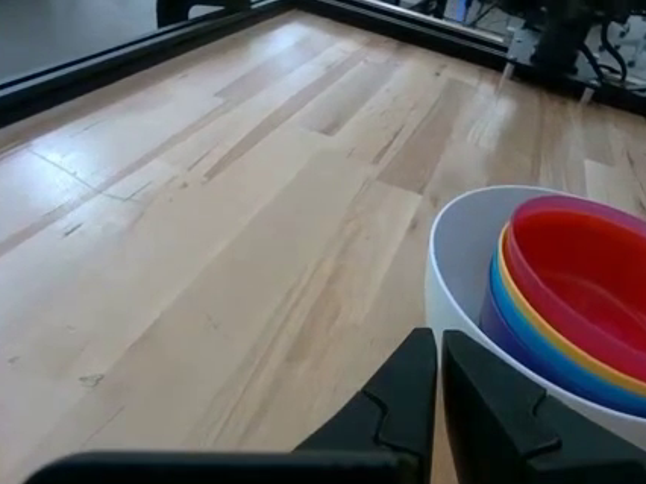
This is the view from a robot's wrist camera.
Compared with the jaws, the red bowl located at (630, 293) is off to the right.
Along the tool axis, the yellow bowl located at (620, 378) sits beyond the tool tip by 6 centimetres.
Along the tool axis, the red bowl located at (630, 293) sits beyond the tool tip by 15 centimetres.
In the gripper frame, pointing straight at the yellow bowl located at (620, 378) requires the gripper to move down.
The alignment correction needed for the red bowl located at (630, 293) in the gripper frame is 12 centimetres to the right and 5 centimetres down.
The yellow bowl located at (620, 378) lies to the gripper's right.
